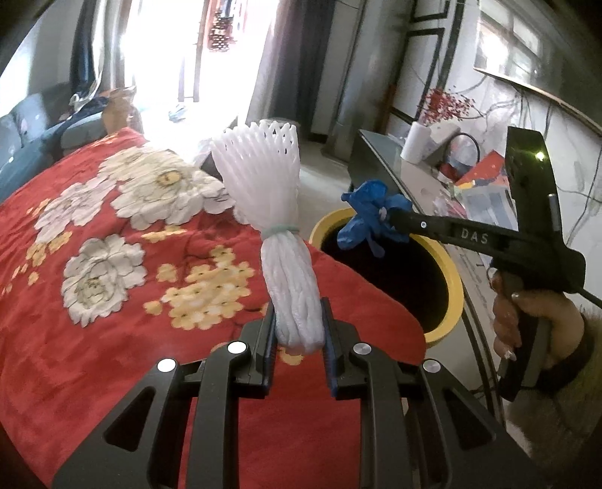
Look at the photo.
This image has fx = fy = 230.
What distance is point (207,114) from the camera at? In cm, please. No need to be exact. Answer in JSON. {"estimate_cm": 107}
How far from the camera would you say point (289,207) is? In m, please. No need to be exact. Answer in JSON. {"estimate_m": 0.12}
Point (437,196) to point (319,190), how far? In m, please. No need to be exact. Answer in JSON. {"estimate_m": 0.82}
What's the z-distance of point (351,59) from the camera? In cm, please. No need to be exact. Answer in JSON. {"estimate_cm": 127}
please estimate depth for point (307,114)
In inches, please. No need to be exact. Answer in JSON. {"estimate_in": 71}
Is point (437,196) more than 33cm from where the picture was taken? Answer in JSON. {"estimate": true}
